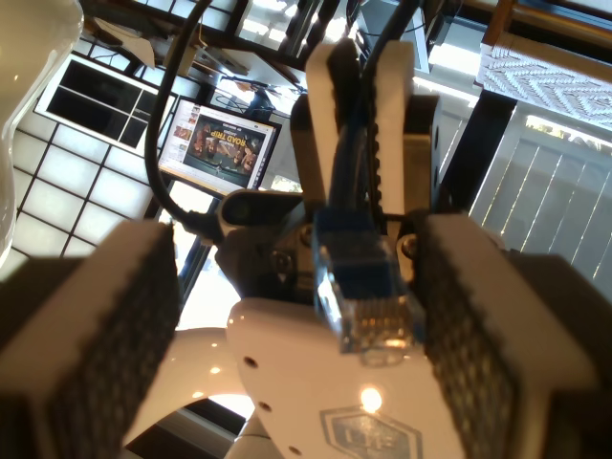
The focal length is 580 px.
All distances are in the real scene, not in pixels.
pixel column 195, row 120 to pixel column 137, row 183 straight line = 50 cm
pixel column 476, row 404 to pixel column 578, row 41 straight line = 213 cm
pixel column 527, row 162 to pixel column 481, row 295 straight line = 319 cm
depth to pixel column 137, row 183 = 256 cm
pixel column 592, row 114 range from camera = 202 cm
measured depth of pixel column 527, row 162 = 304 cm
